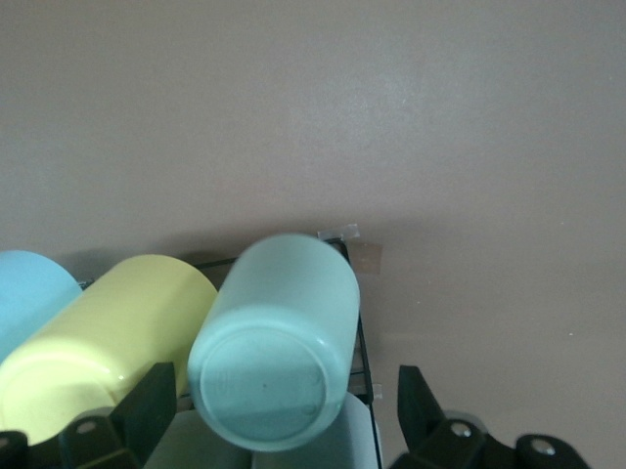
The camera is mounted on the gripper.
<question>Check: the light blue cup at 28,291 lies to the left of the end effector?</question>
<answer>Yes</answer>
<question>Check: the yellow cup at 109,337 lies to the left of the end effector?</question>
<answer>Yes</answer>
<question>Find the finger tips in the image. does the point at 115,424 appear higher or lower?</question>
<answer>In the image, the point at 115,424 appears lower than the finger tips.</answer>
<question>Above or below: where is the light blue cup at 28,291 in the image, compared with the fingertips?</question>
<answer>The light blue cup at 28,291 appears above the fingertips in the image.</answer>
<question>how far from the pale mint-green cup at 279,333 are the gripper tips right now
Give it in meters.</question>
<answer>Close to 0.034 m.</answer>
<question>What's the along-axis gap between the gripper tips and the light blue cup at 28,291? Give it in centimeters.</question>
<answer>The light blue cup at 28,291: 2.6 cm.</answer>
